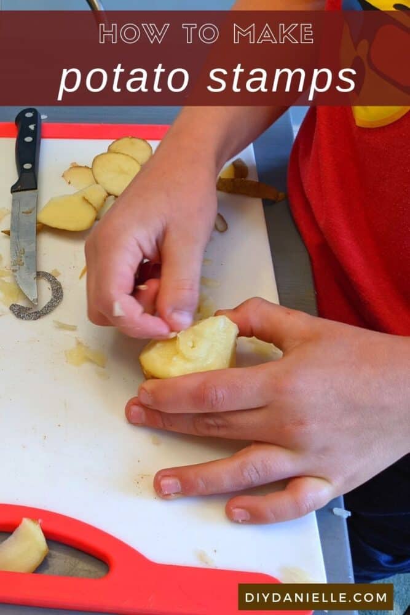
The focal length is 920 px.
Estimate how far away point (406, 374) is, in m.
0.658
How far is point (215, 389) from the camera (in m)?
0.655
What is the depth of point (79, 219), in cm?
80.8
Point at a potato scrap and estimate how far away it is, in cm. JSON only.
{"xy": [249, 189], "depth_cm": 85.8}
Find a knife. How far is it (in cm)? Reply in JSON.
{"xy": [26, 202], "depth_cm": 82.1}
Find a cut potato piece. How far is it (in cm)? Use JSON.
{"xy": [192, 349], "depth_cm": 68.7}
